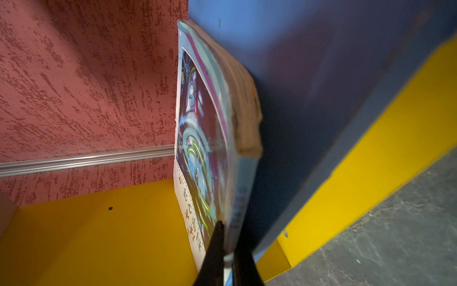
Is the gripper pointing at the book tightly enough, meaning within 4 centimeters?
A. No
B. Yes
B
would 3 centimeters of forward travel leave the gripper short of the book
A. No
B. Yes
B
